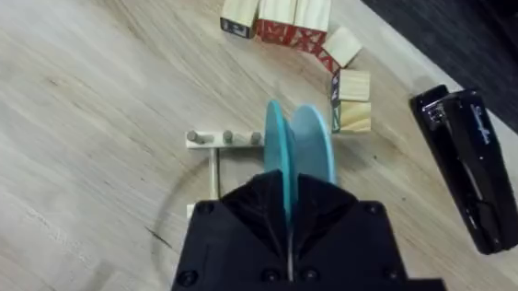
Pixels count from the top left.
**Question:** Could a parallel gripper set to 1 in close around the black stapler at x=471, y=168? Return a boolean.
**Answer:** false

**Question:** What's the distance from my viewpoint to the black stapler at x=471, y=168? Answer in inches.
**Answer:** 12.7 in

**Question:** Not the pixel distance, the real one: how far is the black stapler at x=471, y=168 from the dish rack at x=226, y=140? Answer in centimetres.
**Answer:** 23.4 cm

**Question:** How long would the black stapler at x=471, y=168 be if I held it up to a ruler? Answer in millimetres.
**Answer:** 176 mm

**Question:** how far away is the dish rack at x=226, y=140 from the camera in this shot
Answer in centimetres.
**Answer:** 30.0 cm

